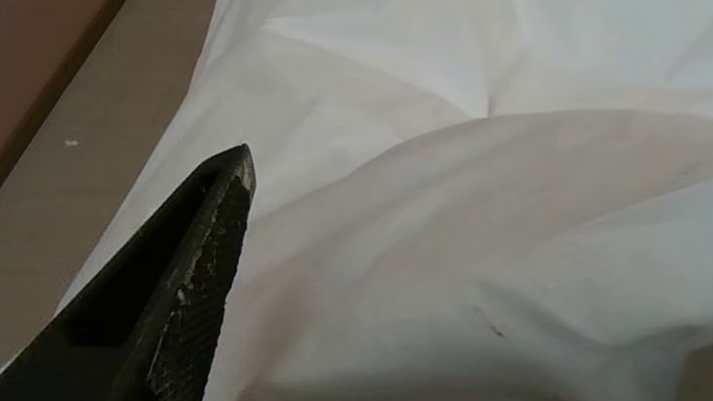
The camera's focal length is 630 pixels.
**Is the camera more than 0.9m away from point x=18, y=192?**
Yes

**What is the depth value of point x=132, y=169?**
Approx. 1.37m

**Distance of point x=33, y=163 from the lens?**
Approx. 1.42m

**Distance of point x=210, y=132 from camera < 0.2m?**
No

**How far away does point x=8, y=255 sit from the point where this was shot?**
Approx. 1.28m

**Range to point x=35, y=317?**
Approx. 1.18m

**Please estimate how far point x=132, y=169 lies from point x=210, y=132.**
Approx. 1.04m

